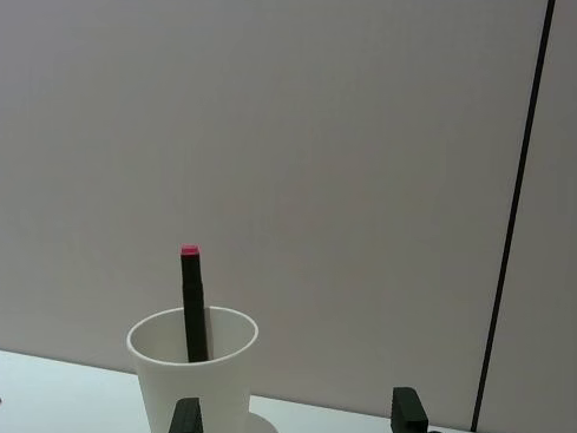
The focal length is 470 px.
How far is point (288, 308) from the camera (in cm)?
40.6
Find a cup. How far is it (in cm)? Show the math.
Location: (156, 341)
Edge pixels: (141, 390), (248, 403)
Size in the image = sqrt((248 - 141)^2 + (403 - 390)^2) = 108 px
True size: about 7.2 cm
Depth = focal length * true size / size in the image = 470 * 7.2 / 108 = 31.3 cm
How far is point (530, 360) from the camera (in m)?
0.365
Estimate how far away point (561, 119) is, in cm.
29.8
